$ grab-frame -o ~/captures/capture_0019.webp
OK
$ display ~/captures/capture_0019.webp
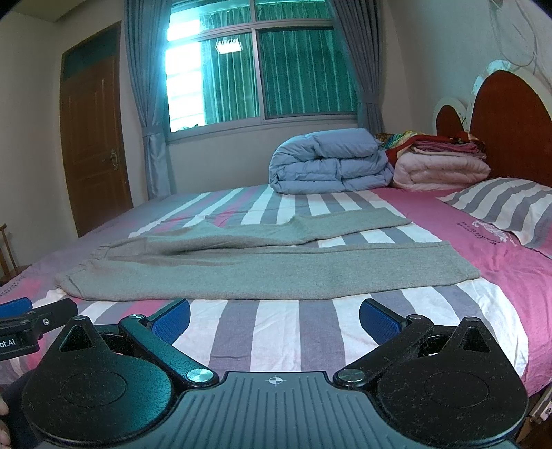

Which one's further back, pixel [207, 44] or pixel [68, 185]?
Pixel [68, 185]
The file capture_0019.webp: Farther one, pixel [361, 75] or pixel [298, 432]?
Pixel [361, 75]
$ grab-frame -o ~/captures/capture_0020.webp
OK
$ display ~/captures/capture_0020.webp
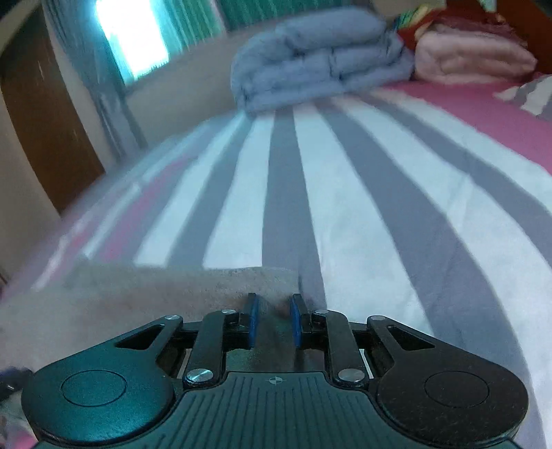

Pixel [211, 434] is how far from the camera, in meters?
0.04 m
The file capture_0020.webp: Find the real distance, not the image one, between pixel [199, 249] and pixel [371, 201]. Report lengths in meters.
0.16 m
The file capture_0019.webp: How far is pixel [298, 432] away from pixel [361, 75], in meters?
2.11 m
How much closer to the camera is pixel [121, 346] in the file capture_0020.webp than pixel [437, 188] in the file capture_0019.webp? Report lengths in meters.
0.90 m
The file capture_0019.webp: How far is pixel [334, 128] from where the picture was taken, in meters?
1.84 m
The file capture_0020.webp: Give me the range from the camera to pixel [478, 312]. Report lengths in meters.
0.10 m
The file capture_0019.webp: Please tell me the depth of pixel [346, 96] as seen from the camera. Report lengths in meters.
1.82 m
